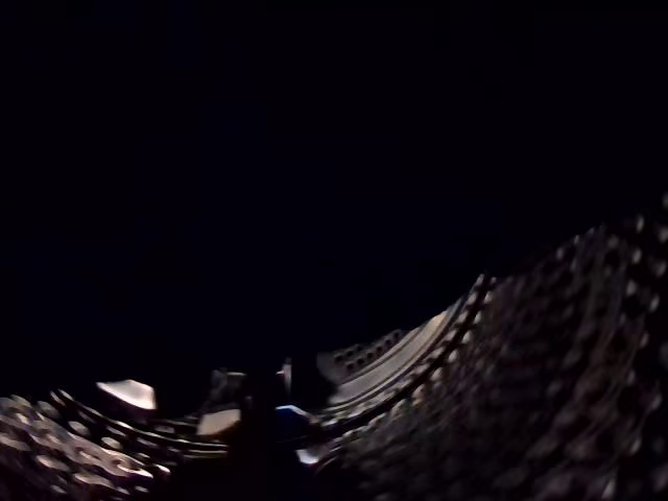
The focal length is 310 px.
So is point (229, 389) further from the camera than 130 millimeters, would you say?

Yes.

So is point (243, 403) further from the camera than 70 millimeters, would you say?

Yes.

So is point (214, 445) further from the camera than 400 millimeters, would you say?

No.

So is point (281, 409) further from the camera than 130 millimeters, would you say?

Yes.

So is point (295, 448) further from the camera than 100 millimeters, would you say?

Yes.

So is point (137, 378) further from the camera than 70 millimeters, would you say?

Yes.

